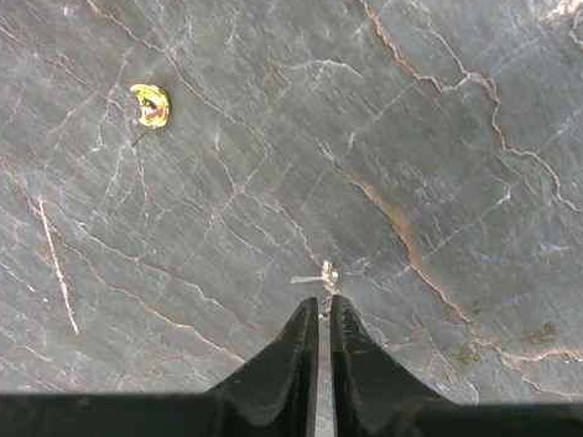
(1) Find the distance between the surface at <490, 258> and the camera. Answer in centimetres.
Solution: The camera is 13.6 centimetres from the surface at <490, 258>.
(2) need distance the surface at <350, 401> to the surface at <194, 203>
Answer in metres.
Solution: That's roughly 0.100 metres.
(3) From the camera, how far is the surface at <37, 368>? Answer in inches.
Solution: Its depth is about 9.4 inches.
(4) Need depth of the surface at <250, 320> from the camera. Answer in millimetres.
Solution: About 179 millimetres from the camera.
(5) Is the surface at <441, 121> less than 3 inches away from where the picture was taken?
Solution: no
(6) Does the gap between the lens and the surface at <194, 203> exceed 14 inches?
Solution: no
